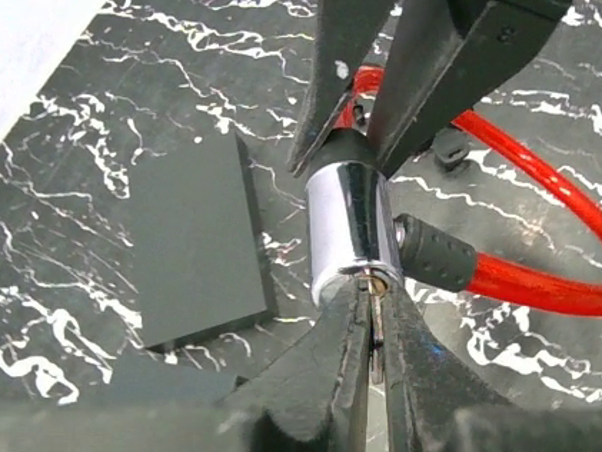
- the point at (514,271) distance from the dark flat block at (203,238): 33.7 centimetres
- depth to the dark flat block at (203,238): 49.6 centimetres
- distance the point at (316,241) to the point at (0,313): 47.6 centimetres
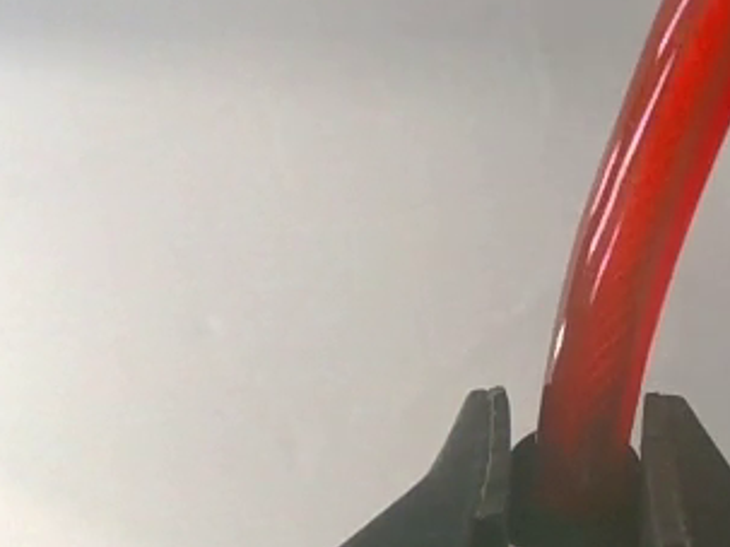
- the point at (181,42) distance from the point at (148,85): 3.7 centimetres
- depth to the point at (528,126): 74.9 centimetres
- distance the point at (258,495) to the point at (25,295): 20.5 centimetres
